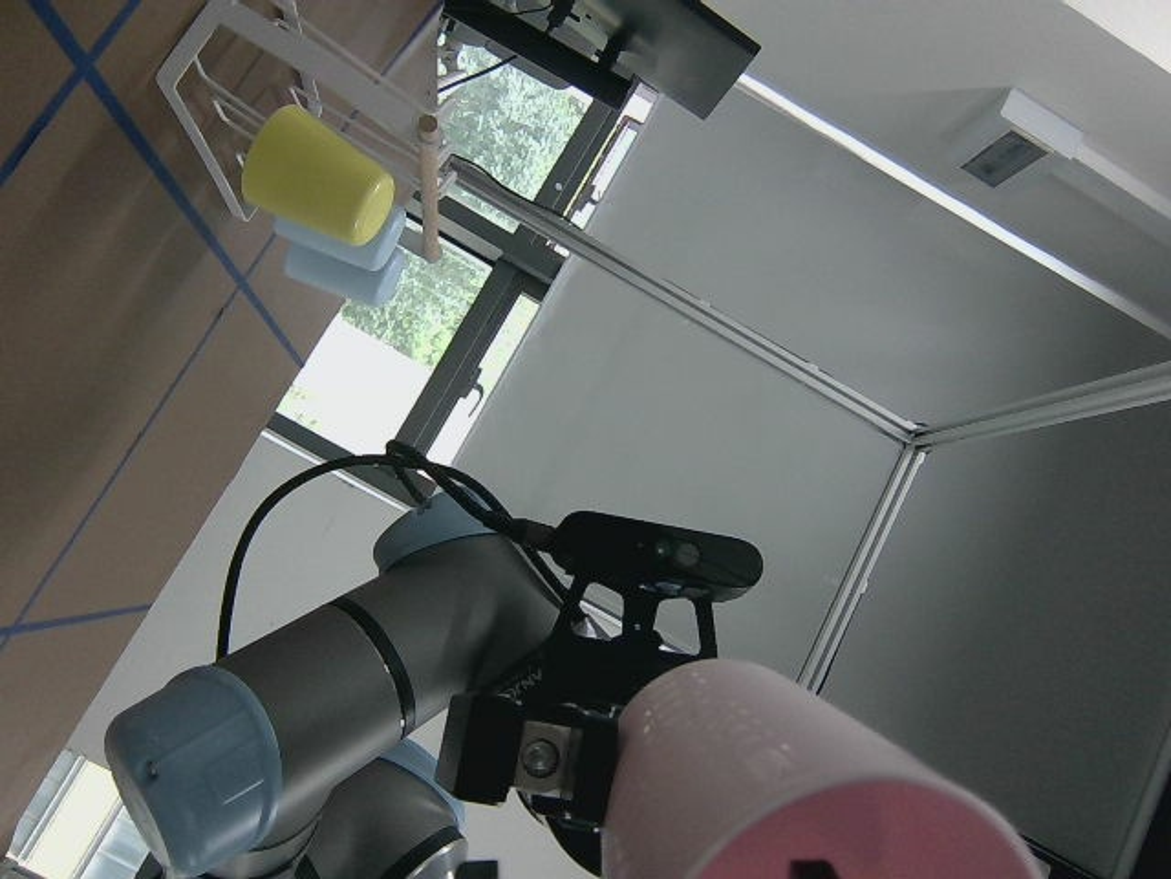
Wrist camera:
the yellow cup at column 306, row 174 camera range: 22.3 inches
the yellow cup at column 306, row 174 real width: 2.6 inches
